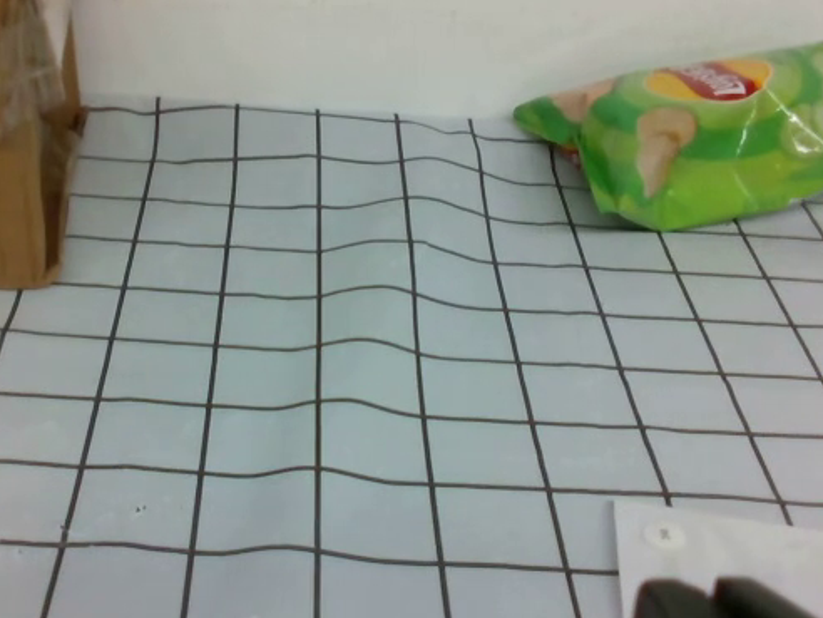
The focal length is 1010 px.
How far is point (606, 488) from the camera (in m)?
0.452
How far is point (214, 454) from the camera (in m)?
0.445
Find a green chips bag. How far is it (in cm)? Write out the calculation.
Pixel: (683, 148)
Endpoints: (674, 70), (698, 225)
Apparent size = √((698 - 674)² + (225 - 70)²) = 157 px
True size ≈ 8.9 cm
Depth = focal length × true size / apparent size = 1010 × 8.9 / 157 = 57.3 cm
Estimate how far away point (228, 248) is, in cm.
55.8
